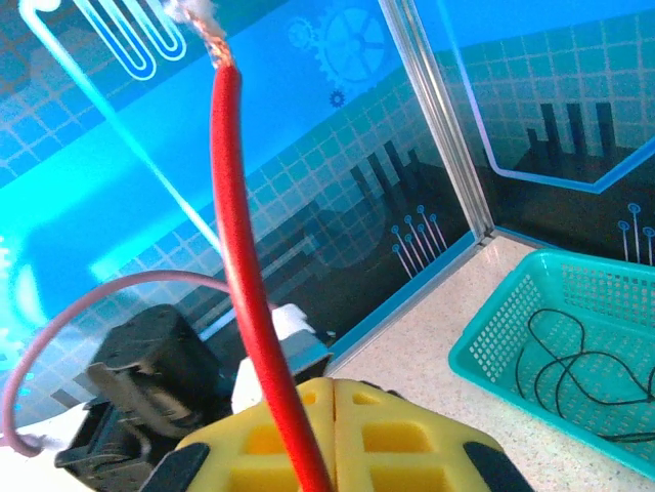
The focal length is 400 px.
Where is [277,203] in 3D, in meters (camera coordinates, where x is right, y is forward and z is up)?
(-0.093, 0.733, 0.085)

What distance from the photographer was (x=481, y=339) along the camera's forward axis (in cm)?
59.6

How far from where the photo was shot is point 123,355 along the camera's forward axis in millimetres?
247

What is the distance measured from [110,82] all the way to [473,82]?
582 millimetres

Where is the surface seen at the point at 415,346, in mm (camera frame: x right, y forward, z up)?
(163, 757, -183)

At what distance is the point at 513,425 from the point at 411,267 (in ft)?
1.352

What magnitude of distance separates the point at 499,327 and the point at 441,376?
13.7cm

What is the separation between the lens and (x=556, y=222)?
75.0cm

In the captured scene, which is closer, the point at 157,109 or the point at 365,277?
the point at 157,109

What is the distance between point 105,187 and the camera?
611mm

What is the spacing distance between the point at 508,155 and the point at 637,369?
404 mm

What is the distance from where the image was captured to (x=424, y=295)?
85.4 centimetres

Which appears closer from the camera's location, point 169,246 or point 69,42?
point 69,42

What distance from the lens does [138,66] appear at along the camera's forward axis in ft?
1.899

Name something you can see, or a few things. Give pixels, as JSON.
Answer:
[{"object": "red cable", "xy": [246, 236]}]

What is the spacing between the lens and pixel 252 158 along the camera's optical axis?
0.688 m

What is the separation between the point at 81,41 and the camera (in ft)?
1.780

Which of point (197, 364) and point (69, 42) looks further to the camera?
point (69, 42)
